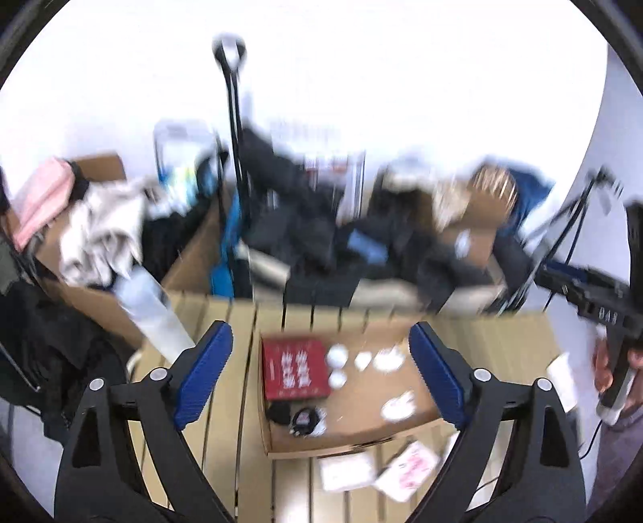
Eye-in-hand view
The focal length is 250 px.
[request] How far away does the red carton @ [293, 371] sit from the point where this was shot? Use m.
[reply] around 0.381m
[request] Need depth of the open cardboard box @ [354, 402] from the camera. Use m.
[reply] around 0.381m
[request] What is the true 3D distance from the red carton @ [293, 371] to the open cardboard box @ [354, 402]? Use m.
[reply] around 0.124m
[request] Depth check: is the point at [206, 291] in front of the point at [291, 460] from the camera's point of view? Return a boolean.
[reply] false
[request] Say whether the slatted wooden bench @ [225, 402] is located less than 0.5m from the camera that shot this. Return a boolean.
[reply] true
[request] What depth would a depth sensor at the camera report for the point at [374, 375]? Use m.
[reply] around 0.420m
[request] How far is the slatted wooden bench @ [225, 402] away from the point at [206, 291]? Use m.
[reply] around 0.417m
